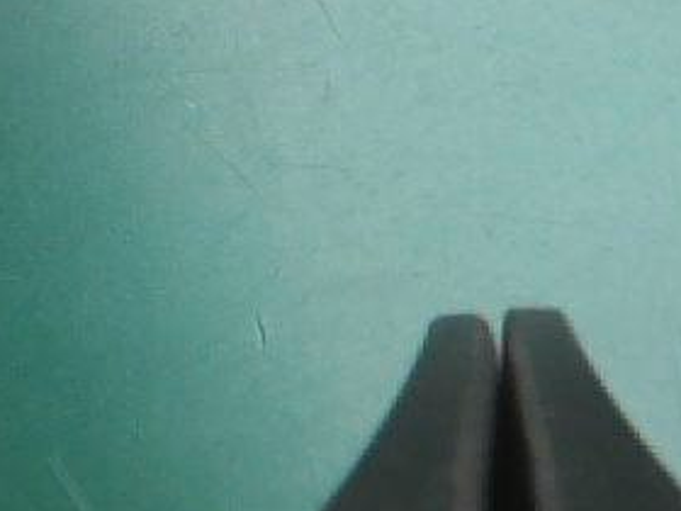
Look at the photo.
What's the camera's distance to the surface at [76, 159]? In cm, please. No need to be exact. Use a full sentence. Along the camera's viewing axis, the surface at [76, 159] is 32 centimeters out.
What is the direct line distance between the surface at [599, 264] and the surface at [76, 305]? In cm, please. No need to be exact. Use a full sentence. Measured point to point, the surface at [599, 264] and the surface at [76, 305] are 13 centimeters apart.
What's the depth to the surface at [460, 380]? In cm, please. No need to be exact. Use a full sentence. In this image, the depth of the surface at [460, 380] is roughly 10 centimeters.
